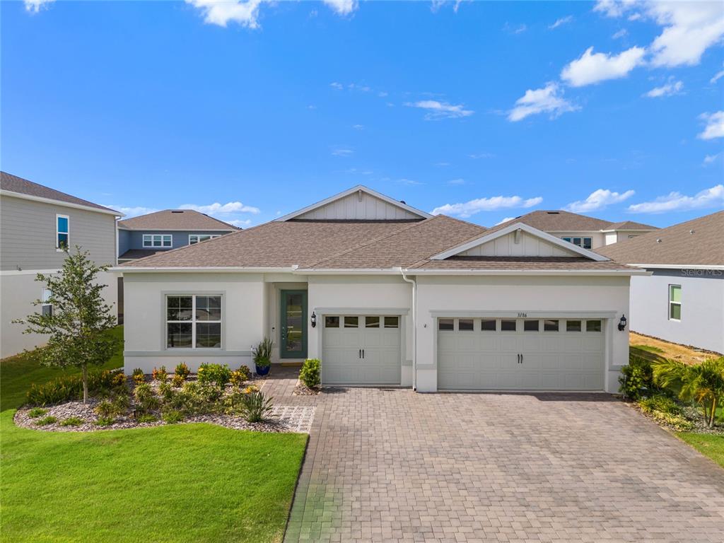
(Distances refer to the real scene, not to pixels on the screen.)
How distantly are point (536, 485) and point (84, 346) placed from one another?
35.6 ft

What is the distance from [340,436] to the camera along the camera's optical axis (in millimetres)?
8578

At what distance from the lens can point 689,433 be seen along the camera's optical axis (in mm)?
8734

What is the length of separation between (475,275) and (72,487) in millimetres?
9926

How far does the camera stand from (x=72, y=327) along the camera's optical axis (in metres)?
10.5

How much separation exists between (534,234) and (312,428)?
8.29m

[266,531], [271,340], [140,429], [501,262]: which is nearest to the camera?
[266,531]

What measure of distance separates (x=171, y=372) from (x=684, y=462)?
13.7 metres

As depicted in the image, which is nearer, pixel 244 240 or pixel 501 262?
pixel 501 262

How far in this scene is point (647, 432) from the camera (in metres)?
8.85

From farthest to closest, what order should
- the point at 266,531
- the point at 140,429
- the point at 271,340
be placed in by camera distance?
the point at 271,340 > the point at 140,429 > the point at 266,531

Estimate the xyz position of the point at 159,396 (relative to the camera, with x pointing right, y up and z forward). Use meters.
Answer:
(-5.43, -3.37, 10.82)

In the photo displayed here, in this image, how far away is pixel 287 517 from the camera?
584 centimetres

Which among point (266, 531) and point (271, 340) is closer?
point (266, 531)

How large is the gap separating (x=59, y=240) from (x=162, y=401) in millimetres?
13785

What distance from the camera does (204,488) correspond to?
6406 millimetres

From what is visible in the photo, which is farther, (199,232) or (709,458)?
(199,232)

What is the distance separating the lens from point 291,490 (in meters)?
6.48

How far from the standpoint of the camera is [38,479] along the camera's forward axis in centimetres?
678

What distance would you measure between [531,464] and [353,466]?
3.26 m

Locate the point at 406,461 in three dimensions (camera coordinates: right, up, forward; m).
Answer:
(0.84, -3.53, 7.51)

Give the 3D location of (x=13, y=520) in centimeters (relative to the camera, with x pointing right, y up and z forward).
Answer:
(-494, -353, 572)

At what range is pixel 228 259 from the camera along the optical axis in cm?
1384
